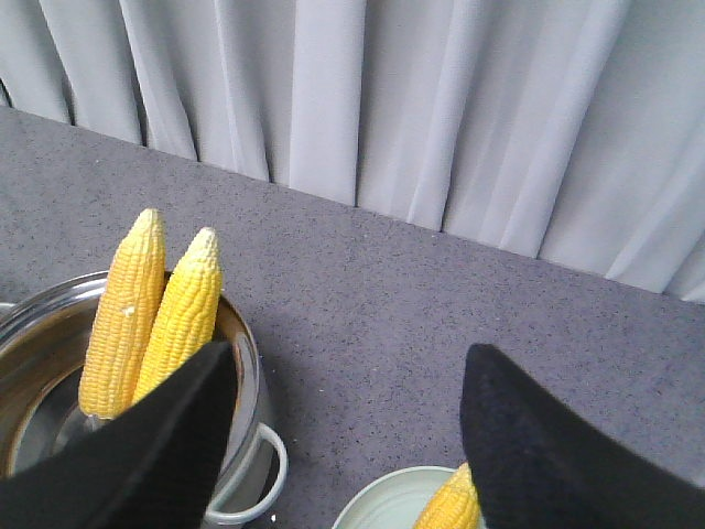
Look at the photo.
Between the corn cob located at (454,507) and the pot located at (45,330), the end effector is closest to the corn cob.
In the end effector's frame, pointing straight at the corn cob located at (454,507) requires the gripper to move down.
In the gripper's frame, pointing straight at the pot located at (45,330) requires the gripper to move down.
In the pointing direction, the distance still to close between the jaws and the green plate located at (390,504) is 0.264 metres.
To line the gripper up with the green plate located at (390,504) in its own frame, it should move 0.037 metres right and 0.310 metres down.
